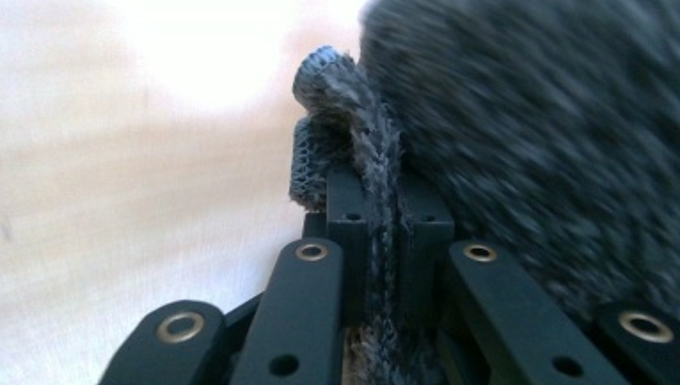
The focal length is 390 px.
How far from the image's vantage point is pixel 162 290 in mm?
150

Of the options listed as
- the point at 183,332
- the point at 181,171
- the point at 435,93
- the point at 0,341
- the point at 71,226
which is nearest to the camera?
the point at 183,332

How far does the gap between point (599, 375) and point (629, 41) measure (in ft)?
0.174

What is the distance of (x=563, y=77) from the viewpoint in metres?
0.070

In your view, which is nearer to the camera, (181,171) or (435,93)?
(435,93)

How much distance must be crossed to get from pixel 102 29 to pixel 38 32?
1.19 inches

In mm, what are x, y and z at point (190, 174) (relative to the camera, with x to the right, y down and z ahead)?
(-70, -8, 182)

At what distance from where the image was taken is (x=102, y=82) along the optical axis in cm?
20.3

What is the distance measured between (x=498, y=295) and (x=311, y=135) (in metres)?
0.076

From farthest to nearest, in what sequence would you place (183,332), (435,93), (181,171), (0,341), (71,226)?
1. (181,171)
2. (71,226)
3. (0,341)
4. (435,93)
5. (183,332)

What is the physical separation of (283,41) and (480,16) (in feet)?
0.660

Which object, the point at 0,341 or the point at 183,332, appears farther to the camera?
the point at 0,341

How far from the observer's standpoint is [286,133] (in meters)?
0.210

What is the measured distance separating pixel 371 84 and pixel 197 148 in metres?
0.118

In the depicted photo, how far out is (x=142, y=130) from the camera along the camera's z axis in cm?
19.1

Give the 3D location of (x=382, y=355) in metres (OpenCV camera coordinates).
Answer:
(0.010, 0.039, 0.091)

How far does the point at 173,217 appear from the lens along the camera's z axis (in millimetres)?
168

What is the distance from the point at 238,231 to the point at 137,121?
8.0 centimetres

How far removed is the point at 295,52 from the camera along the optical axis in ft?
0.828

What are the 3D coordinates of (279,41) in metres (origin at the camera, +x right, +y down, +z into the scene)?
(-0.039, -0.099, 0.255)

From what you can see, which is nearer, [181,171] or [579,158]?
[579,158]

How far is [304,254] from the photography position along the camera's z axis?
78 millimetres

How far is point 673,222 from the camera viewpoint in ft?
0.222
